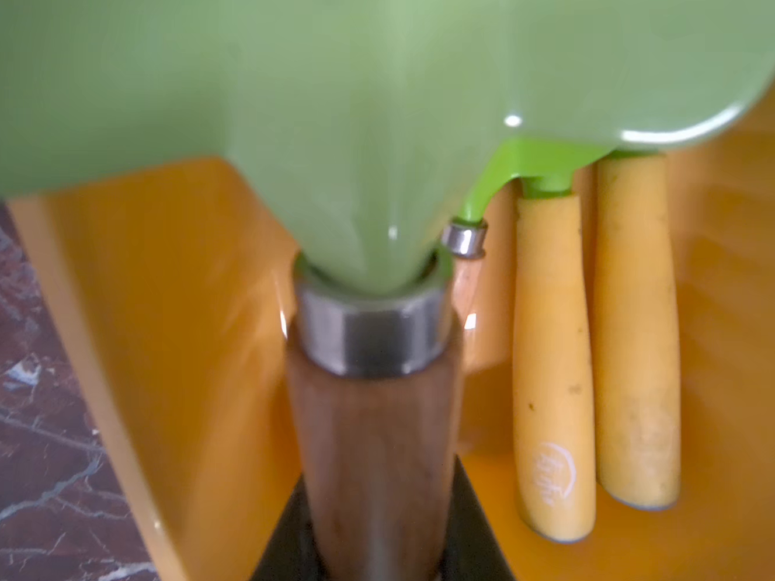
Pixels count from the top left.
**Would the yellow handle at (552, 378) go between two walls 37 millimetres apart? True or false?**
True

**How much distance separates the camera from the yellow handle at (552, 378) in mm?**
111 millimetres

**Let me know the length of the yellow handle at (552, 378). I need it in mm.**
100 millimetres

